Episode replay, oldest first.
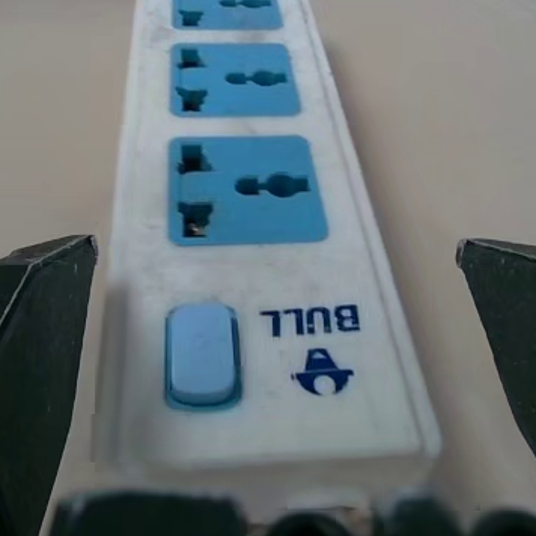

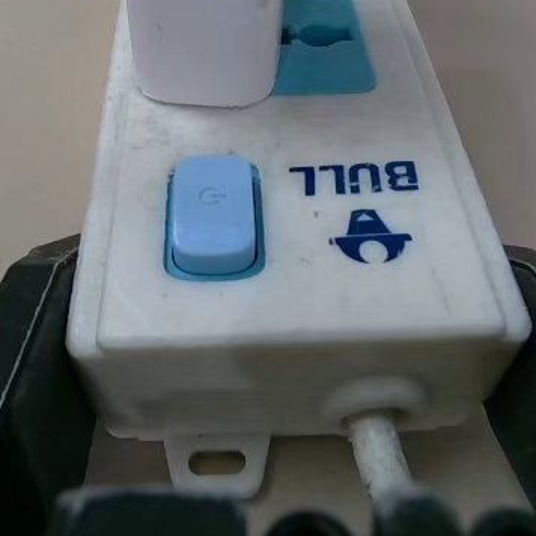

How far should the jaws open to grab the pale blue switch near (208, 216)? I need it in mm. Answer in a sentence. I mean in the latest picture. The width across the pale blue switch near (208, 216) works out to 12 mm.
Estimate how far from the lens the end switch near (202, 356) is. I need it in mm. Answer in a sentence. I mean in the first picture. The end switch near (202, 356) has a depth from the camera of 93 mm.
